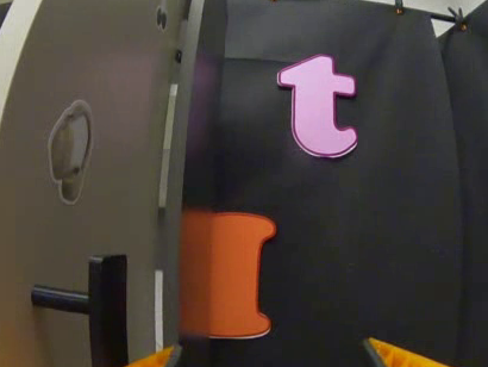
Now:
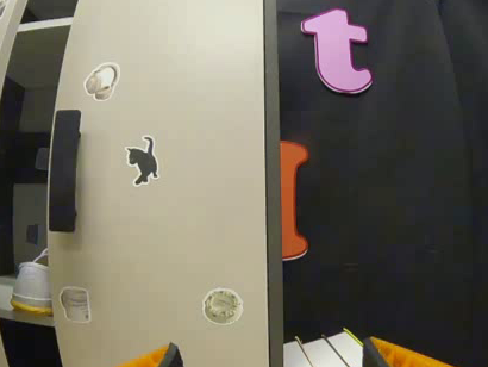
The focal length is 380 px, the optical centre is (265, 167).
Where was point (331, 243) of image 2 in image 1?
[290, 325]
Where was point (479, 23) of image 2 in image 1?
[487, 70]
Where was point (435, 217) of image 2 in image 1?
[420, 299]
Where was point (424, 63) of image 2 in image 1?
[420, 119]
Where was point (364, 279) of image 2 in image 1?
out of view
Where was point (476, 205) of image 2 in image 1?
[468, 283]
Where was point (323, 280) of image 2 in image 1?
out of view
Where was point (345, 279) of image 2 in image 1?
out of view
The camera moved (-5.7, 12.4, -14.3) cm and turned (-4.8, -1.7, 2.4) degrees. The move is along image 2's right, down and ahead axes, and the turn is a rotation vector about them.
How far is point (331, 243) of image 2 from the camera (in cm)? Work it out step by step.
In image 1: (290, 325)
Lens distortion: too large to triangulate
Depth ≈ 95.8 cm
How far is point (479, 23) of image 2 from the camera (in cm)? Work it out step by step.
In image 1: (487, 70)
Lens distortion: too large to triangulate
Depth ≈ 107.7 cm
